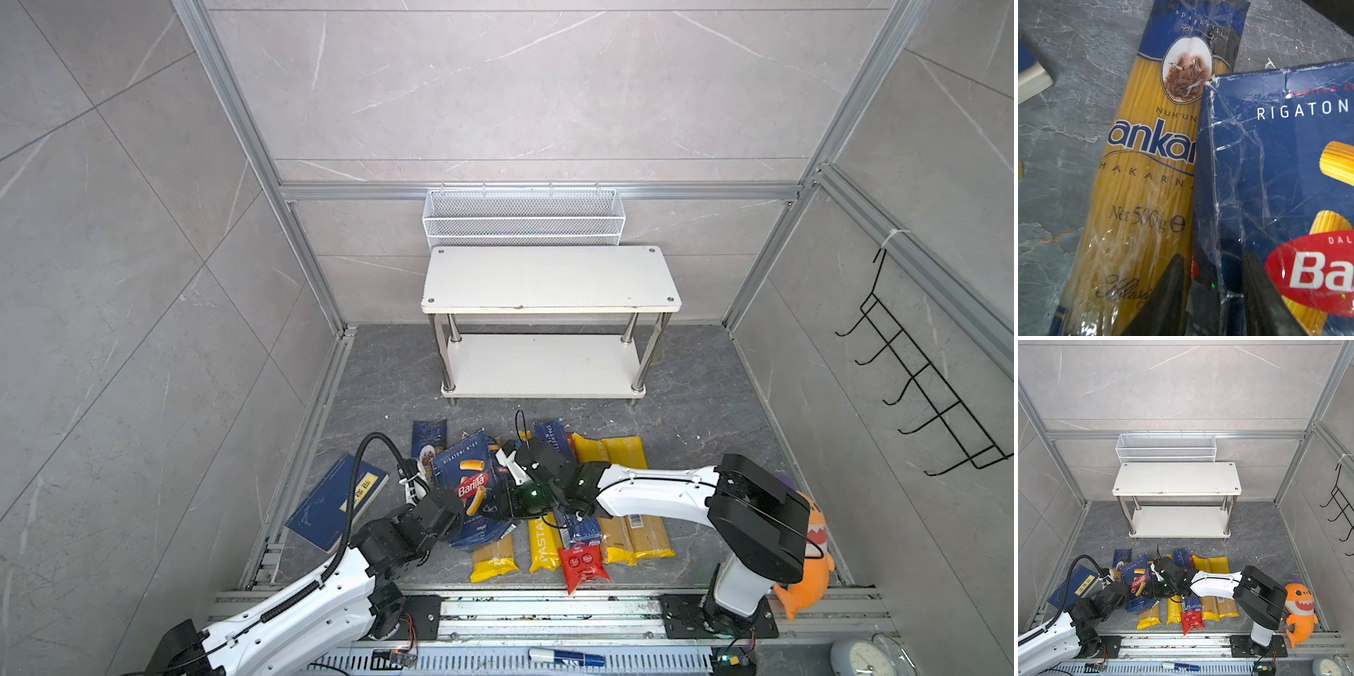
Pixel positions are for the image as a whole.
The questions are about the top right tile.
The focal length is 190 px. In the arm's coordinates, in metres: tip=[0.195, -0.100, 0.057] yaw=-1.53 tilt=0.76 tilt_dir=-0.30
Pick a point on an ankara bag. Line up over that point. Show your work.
Ankara bag: at (1143, 180)
Going straight down, the gripper lands at: (1212, 268)
Gap right in the picture ≈ -0.036 m
Gap up in the picture ≈ 0.044 m
Picture right, in the arm's axes = (cos(yaw), sin(yaw)) = (cos(-1.53), sin(-1.53)) = (0.041, -0.999)
Picture up, in the arm's axes = (-sin(yaw), cos(yaw)) = (0.999, 0.041)
Move = gap right · picture right + gap up · picture up = -0.036 · (0.041, -0.999) + 0.044 · (0.999, 0.041) = (0.042, 0.038) m
New position = tip + move = (0.195, -0.100) + (0.042, 0.038) = (0.237, -0.062) m
Distance to move = √(0.042² + 0.038²) = 0.057 m
Lined up before the move (within 0.02 m)? 0.057 ≥ 0.02, so no
